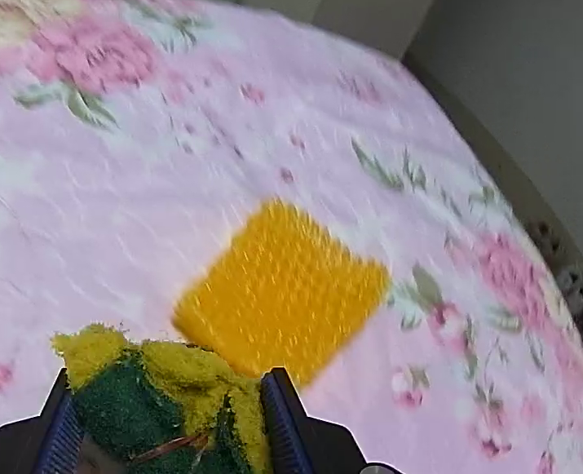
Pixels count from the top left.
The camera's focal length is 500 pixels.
Question: What's the z-distance of the spot at pixel x=165, y=170 from the camera? No need to be exact. Reply in plain English.
Answer: Maybe 237mm.

Question: Please report the distance between the lens and the spot at pixel x=209, y=428. No need to be exact. Reply in plain English.
Answer: About 105mm.

Question: Work out how far the spot at pixel x=280, y=47 is from the camera's viewpoint. No need to be exact. Reply in plain English.
Answer: Maybe 374mm.

Question: Under 100mm from the camera, the spot at pixel x=455, y=350? (Y/N)
Answer: N.

Question: Of the spot at pixel x=175, y=471 and the spot at pixel x=338, y=170, which one is farther from the camera? Reply in plain English.
Answer: That would be the spot at pixel x=338, y=170.

